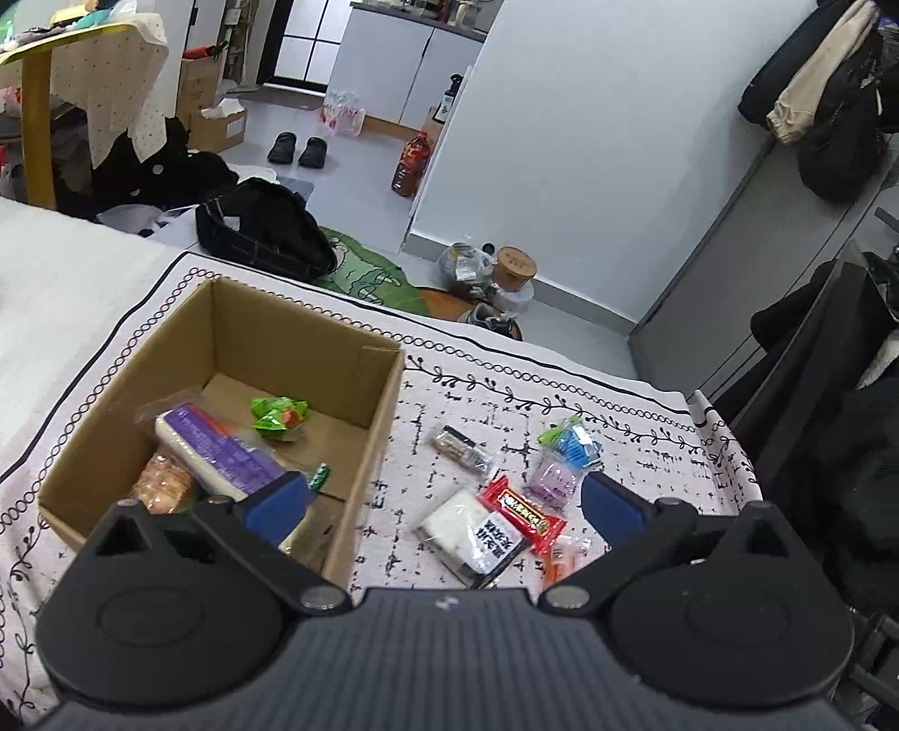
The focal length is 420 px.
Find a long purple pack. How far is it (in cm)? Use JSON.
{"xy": [219, 450], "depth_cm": 21.1}
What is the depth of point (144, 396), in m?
0.204
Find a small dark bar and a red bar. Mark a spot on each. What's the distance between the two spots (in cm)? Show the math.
Small dark bar: pixel (461, 447), depth ≈ 32.8 cm
Red bar: pixel (523, 515), depth ≈ 30.3 cm
Gap across the image ≈ 6.8 cm
Depth gap = 32.8 − 30.3 = 2.5 cm
Distance = √(gap across the image² + depth gap²) = √(6.8² + 2.5²) = 7.2 cm
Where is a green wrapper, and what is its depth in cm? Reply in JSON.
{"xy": [280, 413], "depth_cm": 27.1}
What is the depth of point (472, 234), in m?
1.336
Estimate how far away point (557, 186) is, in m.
1.173
